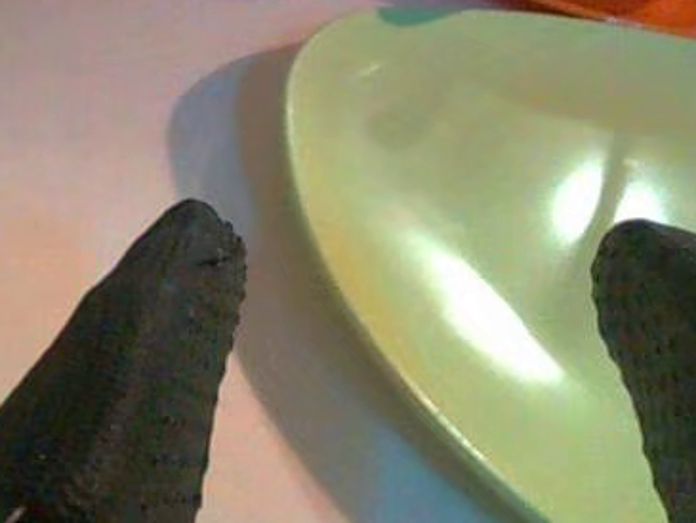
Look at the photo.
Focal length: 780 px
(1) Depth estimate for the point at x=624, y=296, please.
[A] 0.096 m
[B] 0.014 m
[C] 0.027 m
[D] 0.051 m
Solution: [A]
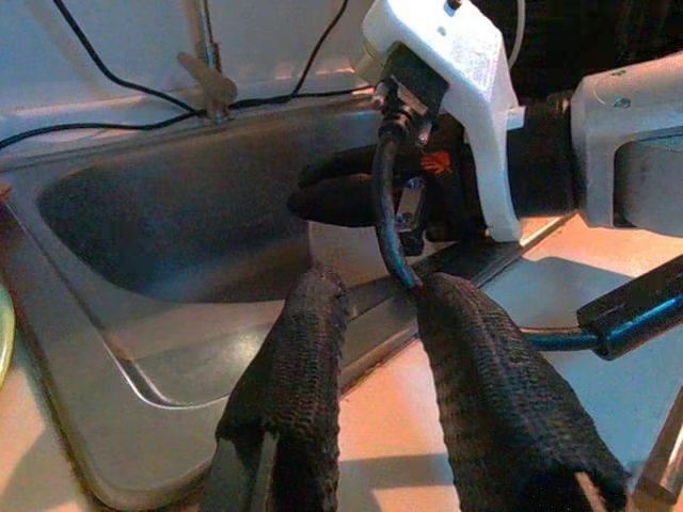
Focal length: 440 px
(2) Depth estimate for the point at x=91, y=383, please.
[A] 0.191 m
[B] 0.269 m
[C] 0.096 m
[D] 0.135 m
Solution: [D]
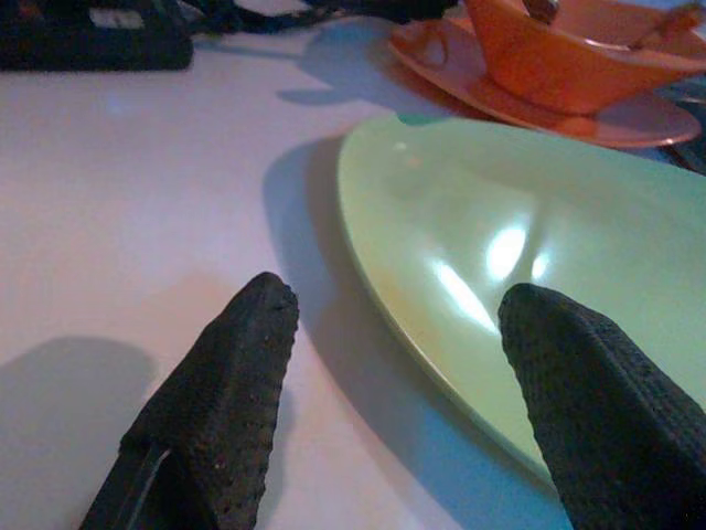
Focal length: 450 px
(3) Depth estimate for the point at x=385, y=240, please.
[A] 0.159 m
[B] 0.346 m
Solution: [A]
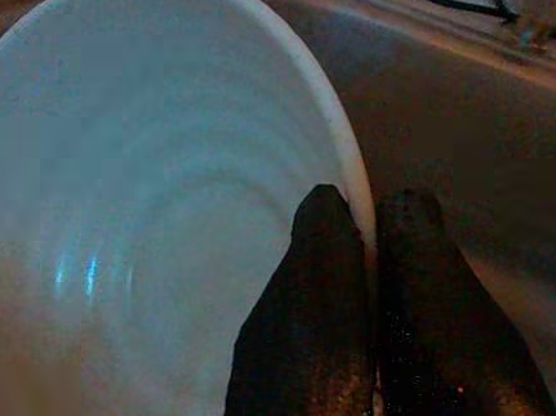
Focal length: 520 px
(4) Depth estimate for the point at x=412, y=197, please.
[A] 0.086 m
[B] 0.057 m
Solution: [A]
